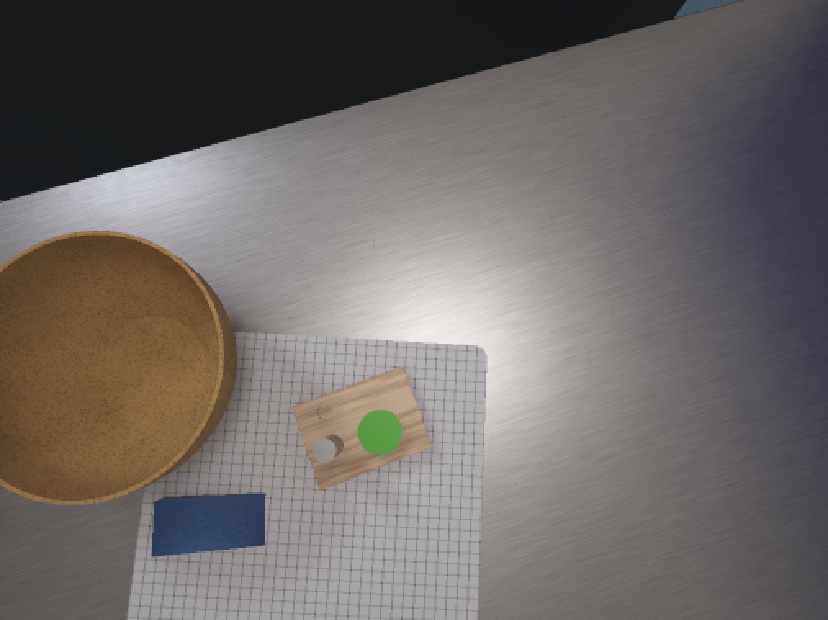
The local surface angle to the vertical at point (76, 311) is 39 degrees.
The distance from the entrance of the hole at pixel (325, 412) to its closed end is 4mm.
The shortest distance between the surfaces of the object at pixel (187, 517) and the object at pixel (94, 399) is 37mm.
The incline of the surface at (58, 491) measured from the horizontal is 85 degrees.
